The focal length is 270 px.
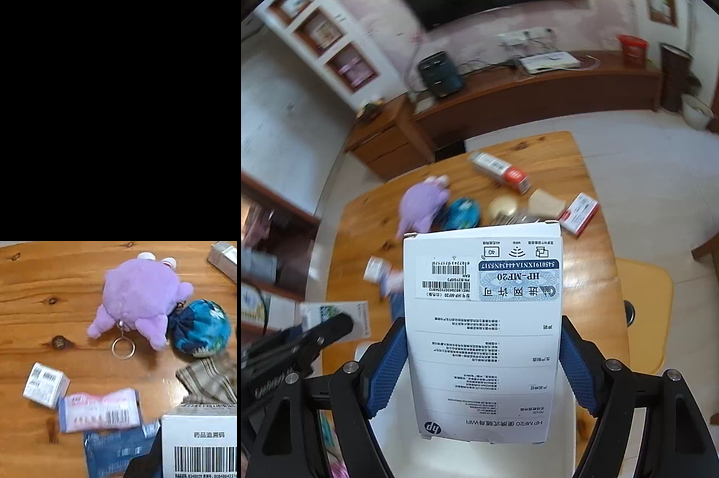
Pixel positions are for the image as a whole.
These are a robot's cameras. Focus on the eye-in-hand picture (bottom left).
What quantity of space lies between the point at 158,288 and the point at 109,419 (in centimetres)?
14.3

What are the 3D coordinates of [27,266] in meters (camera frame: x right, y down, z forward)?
(-0.153, -0.142, 0.390)

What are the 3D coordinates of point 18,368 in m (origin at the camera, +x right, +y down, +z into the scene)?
(-0.133, 0.011, 0.330)

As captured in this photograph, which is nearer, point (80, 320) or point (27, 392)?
point (27, 392)

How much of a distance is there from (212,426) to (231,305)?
27.4 centimetres

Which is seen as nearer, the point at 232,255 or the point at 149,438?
the point at 149,438

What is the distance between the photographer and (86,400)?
0.28 meters

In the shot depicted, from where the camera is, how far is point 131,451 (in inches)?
9.73

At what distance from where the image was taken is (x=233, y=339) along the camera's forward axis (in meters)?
0.30

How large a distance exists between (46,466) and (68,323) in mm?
175

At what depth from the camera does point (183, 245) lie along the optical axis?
36.1 cm

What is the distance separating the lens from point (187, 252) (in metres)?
0.35

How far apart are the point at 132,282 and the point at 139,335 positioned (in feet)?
0.23

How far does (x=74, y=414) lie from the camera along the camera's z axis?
0.28m

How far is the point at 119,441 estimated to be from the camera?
25.4cm

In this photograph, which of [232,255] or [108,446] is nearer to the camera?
[108,446]

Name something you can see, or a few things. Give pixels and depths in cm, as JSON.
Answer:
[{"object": "small white barcoded box", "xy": [209, 460], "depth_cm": 8.3}]

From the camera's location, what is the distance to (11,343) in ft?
1.13
